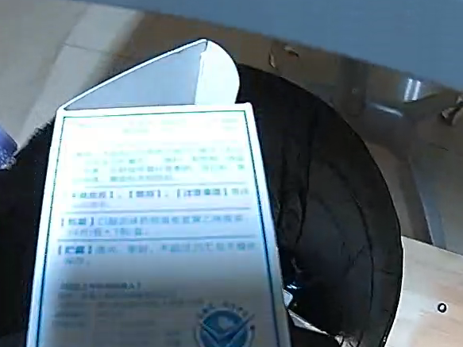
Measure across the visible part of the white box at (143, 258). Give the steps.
Physical size ≈ 4.5 cm
Edge pixels: (36, 265), (277, 251)
Size in pixels = √((277 - 36)² + (265 - 251)²) = 241 px
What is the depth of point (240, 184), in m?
0.096
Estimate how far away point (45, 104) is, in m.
1.189
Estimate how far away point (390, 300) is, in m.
0.207
